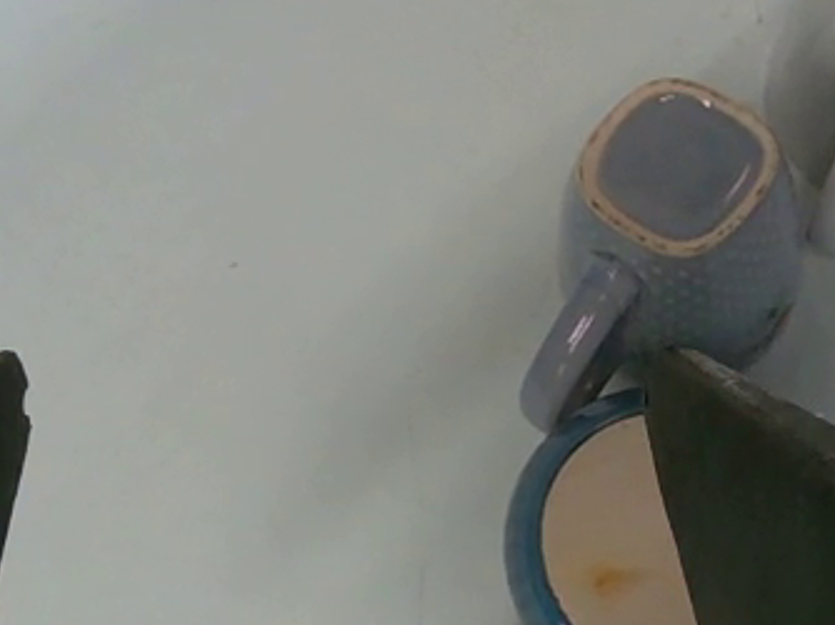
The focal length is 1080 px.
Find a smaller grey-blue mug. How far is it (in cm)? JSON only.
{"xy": [678, 226], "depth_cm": 25.0}
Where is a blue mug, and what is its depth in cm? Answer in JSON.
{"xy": [598, 588], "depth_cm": 25.0}
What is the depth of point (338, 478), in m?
0.342
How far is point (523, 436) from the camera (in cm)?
33.0
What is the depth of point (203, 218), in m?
0.390
